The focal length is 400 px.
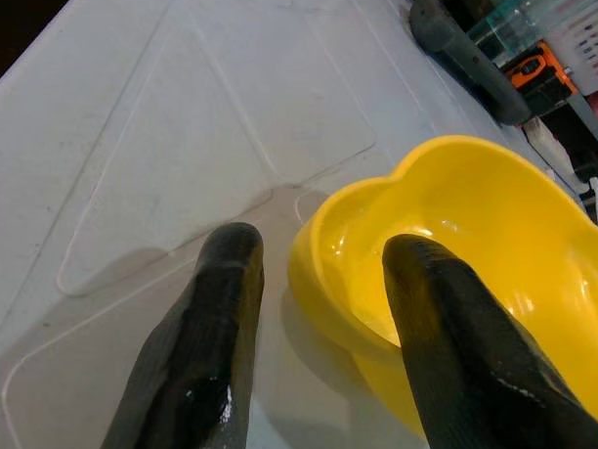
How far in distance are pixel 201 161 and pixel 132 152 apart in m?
0.026

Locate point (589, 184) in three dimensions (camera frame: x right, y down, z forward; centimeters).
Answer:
(48.2, -6.7, 65.7)

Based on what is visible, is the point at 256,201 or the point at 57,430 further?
the point at 256,201

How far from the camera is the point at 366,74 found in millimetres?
293

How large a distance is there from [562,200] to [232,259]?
5.95 inches

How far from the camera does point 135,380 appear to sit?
0.062 meters

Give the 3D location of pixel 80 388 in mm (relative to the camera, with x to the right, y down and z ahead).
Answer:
(-49, 37, 90)

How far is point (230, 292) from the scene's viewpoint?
0.070m

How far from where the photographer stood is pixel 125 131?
130 mm

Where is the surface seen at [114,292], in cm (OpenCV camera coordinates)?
(-4.8, 1.8, 10.4)

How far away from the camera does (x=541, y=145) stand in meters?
0.594

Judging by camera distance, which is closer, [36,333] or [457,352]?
[457,352]

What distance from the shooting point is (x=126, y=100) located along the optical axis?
136mm

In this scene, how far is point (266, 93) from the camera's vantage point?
19.6cm

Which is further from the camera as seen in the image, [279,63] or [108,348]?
[279,63]

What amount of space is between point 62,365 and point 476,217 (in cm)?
15.6

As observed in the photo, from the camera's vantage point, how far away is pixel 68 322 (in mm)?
94

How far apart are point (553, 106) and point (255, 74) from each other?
0.520 metres

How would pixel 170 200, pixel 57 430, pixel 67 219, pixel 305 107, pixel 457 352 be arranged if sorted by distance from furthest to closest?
pixel 305 107 → pixel 170 200 → pixel 67 219 → pixel 57 430 → pixel 457 352

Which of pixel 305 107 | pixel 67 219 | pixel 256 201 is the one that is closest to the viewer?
pixel 67 219

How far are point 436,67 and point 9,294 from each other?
44.3 cm

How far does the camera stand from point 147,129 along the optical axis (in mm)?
137

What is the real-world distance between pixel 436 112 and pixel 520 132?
0.302 m
